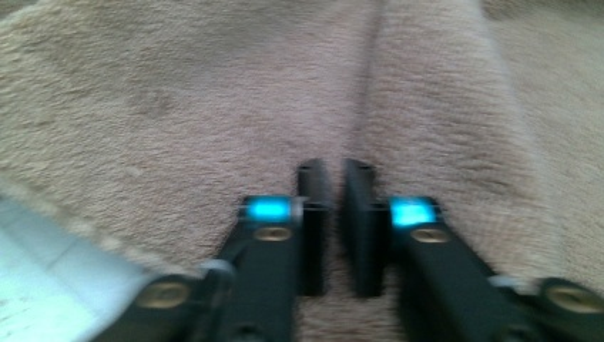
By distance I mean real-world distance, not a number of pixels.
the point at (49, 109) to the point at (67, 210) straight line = 4.1 centimetres.
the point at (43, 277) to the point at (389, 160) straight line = 12.0 centimetres.
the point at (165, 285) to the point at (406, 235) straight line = 5.2 centimetres.
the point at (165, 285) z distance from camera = 5.9 centimetres.
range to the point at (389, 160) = 10.8 centimetres.
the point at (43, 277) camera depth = 9.9 centimetres.
